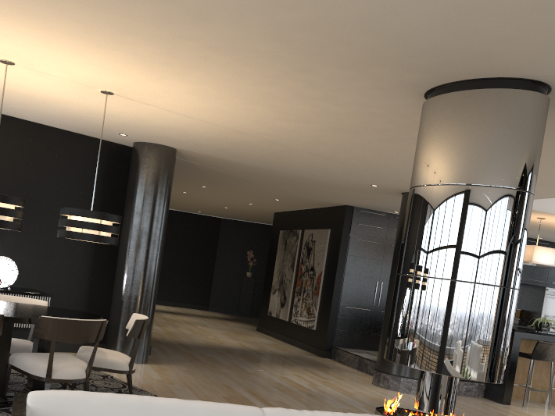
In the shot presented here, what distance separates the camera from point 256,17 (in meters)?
3.93

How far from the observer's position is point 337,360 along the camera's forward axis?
1190cm

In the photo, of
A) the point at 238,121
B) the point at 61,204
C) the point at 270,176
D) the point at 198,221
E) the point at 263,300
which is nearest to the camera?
the point at 238,121

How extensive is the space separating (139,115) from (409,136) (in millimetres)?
2649

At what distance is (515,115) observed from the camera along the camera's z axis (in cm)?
436

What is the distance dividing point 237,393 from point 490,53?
4.68 m

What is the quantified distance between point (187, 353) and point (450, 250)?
636 cm

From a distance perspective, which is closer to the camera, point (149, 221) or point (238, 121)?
point (238, 121)

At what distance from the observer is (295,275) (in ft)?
46.0

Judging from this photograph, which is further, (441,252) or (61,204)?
(61,204)

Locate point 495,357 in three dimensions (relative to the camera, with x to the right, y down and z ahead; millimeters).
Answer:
(1328, 917, 4230)

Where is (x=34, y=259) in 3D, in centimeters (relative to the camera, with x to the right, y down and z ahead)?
(-294, 61, 816)

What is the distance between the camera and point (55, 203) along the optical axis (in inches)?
328

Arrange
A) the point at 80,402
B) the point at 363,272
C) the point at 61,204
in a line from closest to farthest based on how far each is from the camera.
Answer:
the point at 80,402 → the point at 61,204 → the point at 363,272

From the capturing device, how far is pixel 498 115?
14.4ft

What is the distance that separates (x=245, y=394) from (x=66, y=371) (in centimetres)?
267

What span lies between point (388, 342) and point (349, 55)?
1.89 meters

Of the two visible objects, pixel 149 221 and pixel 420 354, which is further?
pixel 149 221

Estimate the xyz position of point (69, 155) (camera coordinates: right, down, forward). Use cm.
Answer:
(-255, -64, 846)

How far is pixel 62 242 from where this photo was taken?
8.40 m

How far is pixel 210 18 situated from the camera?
4027 mm

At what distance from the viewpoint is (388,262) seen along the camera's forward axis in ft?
41.3

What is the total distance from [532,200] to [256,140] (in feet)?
11.8
